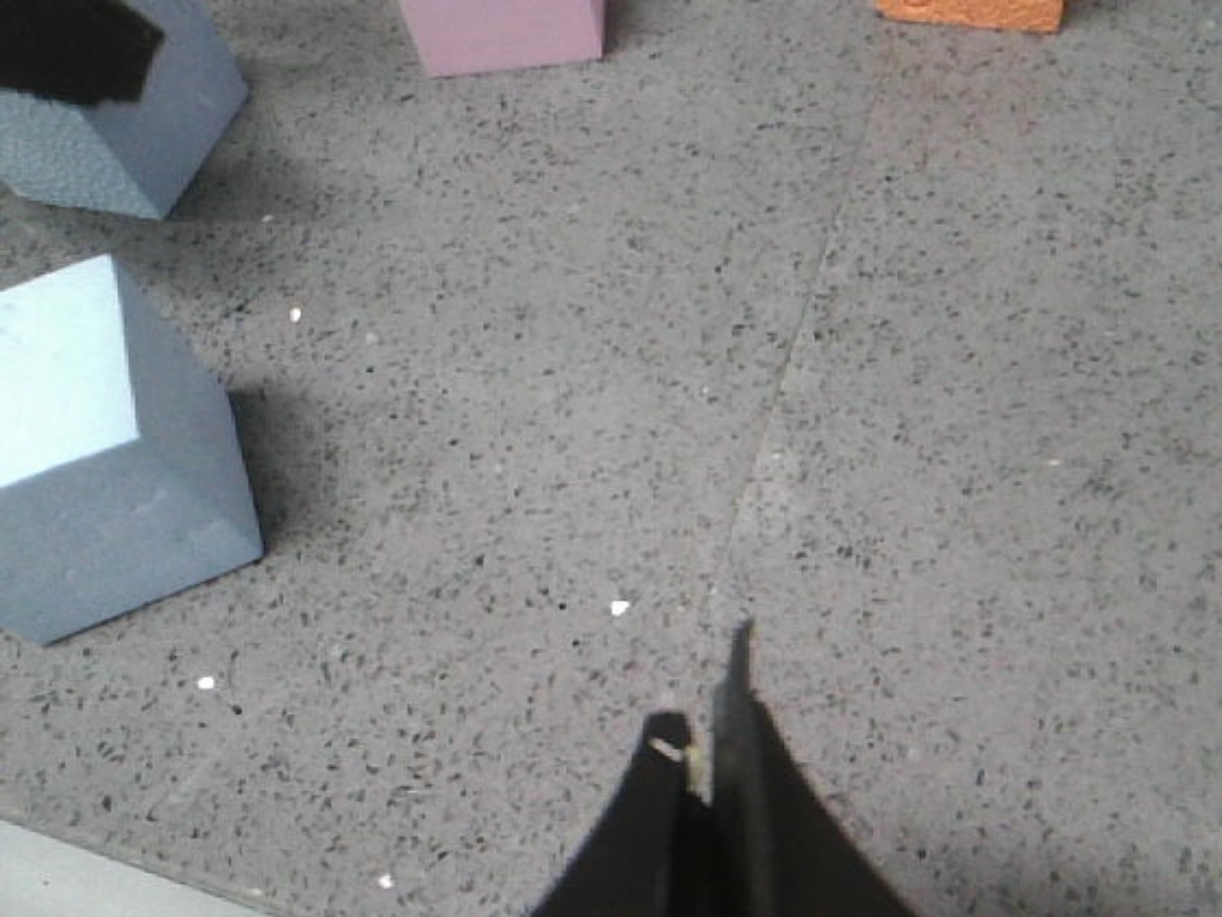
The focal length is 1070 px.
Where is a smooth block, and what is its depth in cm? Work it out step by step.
Location: (127, 510)
Edge pixels: (58, 274), (136, 607)
Apparent span = sqrt((136 - 58)**2 + (607 - 274)**2) = 342 px
Real span ~ 8.2 cm
Distance = focal length * real span / apparent span = 1070 * 8.2 / 342 = 25.7 cm
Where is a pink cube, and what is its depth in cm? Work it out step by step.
Location: (482, 49)
Edge pixels: (414, 38), (602, 38)
Apparent span = 602 - 414 = 188 px
Real span ~ 6.1 cm
Distance = focal length * real span / apparent span = 1070 * 6.1 / 188 = 34.7 cm
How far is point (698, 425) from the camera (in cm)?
28.3
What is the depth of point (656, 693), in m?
0.249
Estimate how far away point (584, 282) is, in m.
0.313
